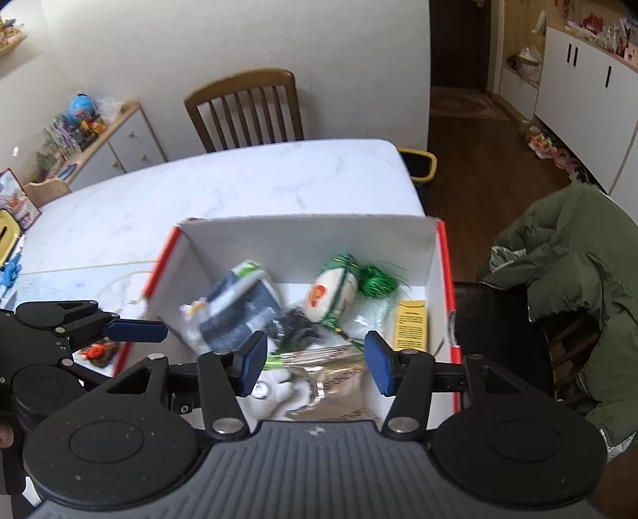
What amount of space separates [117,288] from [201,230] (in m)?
0.237

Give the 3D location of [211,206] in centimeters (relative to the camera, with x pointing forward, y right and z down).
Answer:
(48.7, -18.0, -10.4)

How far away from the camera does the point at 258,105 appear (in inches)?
41.68

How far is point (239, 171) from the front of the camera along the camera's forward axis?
53.7 centimetres

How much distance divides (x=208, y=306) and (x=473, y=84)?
3.094 m

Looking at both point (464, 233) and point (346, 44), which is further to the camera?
point (464, 233)

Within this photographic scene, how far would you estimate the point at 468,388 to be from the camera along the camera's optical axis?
0.069m

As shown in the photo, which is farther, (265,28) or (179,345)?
(265,28)

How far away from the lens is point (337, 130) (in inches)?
48.08

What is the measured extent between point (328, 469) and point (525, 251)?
710 mm

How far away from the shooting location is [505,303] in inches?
23.68

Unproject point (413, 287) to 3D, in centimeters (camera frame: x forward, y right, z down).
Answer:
(33.1, 11.1, 2.4)

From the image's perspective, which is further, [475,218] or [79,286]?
[475,218]

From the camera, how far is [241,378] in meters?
0.090

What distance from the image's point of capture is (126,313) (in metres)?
0.375

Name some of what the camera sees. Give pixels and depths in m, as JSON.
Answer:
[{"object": "wooden chair", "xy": [245, 112], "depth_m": 1.078}, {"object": "green coat", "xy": [570, 256], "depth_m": 0.407}]

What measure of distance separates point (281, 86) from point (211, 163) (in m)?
0.617

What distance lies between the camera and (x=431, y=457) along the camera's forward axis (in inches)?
1.81
